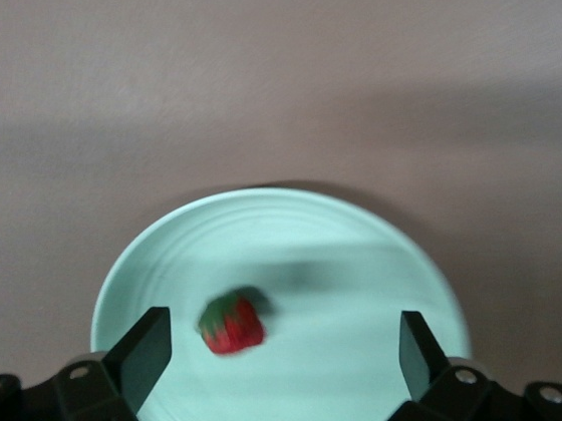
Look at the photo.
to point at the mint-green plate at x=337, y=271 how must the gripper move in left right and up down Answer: 2.5 cm right and 1.2 cm up, then it's aligned.
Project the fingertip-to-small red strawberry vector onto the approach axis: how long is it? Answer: About 3.1 cm.
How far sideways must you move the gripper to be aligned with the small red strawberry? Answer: Looks like 3.0 cm left.
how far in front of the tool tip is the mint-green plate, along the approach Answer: Approximately 4.7 cm.
